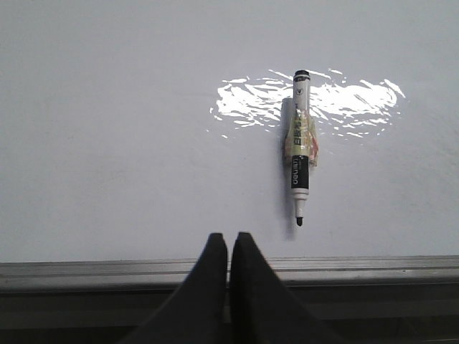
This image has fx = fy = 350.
How far should the hand move laterally to line up with the whiteboard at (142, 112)?
(A) left 8 centimetres
(B) right 8 centimetres
Answer:
(A) left 8 centimetres
Relative to where the hand is now, is the marker left or right?
(A) left
(B) right
Answer:
(B) right
How far into the scene is the whiteboard, counting from the camera?
(A) 94 centimetres
(B) 32 centimetres
(C) 55 centimetres
Answer:
(B) 32 centimetres
